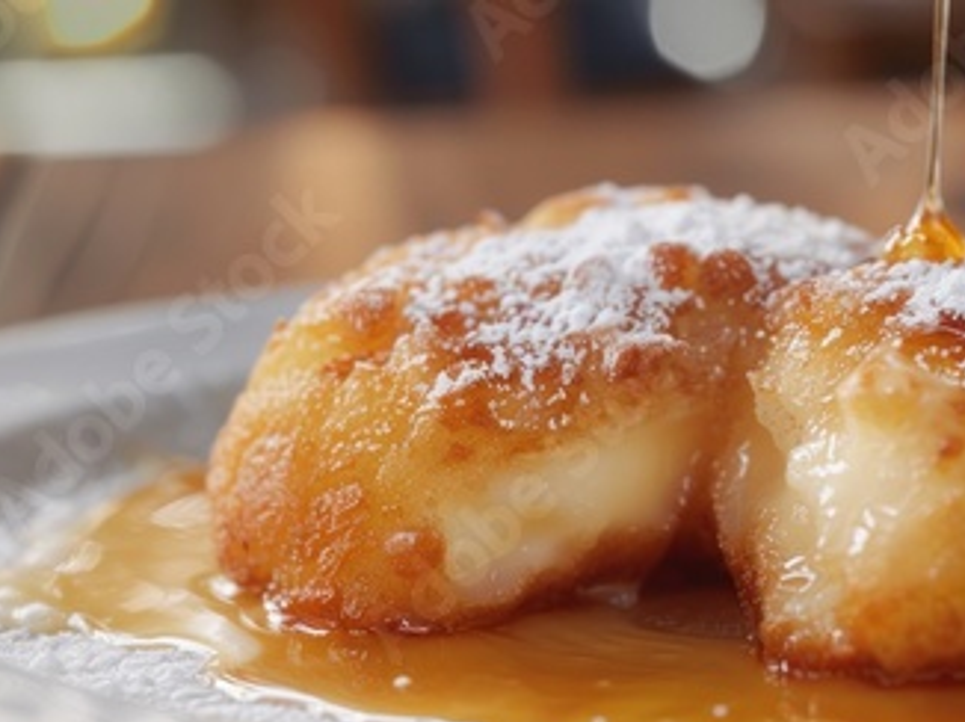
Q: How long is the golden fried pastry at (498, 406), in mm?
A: approx. 76 millimetres
